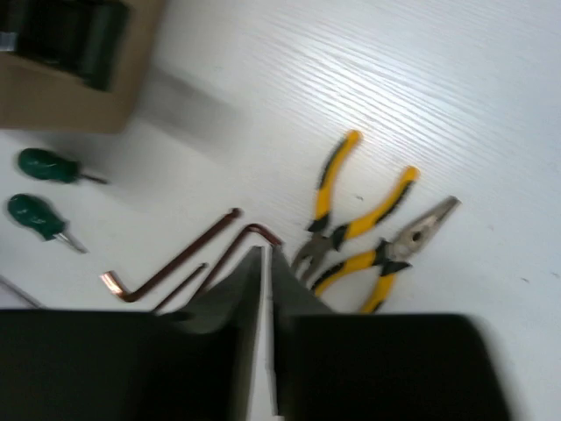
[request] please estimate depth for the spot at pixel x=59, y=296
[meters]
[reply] 0.408 meters
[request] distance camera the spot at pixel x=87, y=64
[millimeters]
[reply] 187 millimeters
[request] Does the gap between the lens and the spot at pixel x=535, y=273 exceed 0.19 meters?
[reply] Yes
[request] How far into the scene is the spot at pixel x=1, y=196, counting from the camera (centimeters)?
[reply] 40.9 centimeters
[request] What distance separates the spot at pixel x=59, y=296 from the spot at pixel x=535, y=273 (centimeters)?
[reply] 49.5 centimeters
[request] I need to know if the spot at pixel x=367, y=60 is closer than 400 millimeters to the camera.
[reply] Yes
